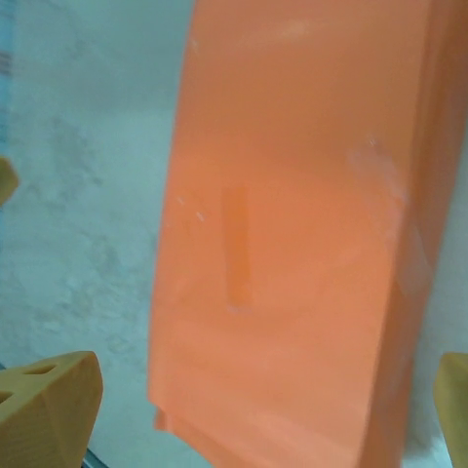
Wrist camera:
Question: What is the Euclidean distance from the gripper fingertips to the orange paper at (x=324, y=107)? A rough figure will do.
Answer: 119 mm

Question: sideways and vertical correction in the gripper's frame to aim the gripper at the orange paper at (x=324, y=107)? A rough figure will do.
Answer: 24 mm to the right, 45 mm up

